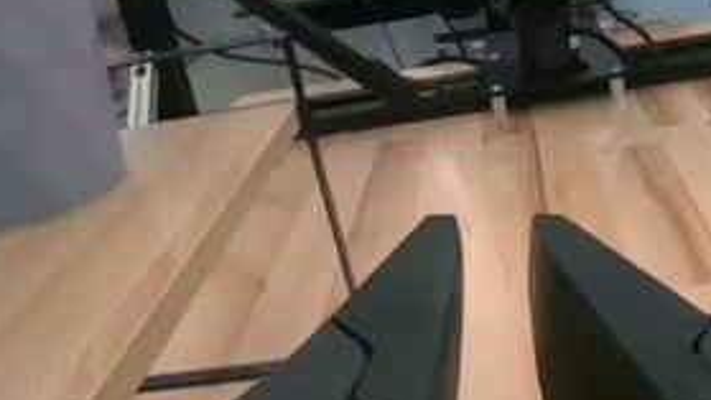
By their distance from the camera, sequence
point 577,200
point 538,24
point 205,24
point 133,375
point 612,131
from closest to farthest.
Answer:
point 133,375 < point 577,200 < point 612,131 < point 538,24 < point 205,24

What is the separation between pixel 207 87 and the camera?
879mm

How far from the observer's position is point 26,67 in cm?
28.4

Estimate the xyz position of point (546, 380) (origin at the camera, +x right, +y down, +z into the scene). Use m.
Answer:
(0.022, 0.021, 0.097)

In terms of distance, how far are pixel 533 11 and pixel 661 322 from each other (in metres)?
0.68

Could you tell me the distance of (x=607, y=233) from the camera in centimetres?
50.9

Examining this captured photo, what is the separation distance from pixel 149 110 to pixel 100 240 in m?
0.51

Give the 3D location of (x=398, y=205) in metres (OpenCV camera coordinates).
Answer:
(0.033, 0.003, 0.615)

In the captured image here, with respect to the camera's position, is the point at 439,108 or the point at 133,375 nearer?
the point at 133,375

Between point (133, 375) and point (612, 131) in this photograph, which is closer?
point (133, 375)

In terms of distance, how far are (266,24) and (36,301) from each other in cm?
57.5

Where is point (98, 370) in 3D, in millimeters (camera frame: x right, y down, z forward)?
(-60, 40, 207)

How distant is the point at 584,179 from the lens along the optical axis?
585 millimetres

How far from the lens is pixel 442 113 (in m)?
0.77

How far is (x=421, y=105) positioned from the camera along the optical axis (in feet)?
2.54

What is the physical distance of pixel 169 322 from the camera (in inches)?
9.36

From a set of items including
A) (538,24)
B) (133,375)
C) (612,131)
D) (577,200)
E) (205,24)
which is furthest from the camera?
(205,24)

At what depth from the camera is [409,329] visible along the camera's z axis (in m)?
0.07

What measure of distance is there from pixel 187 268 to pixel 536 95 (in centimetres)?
54.2

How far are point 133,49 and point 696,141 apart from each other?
51.4cm

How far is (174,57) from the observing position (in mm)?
794

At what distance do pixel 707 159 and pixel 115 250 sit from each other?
44.5cm

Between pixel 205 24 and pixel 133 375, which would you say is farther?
pixel 205 24
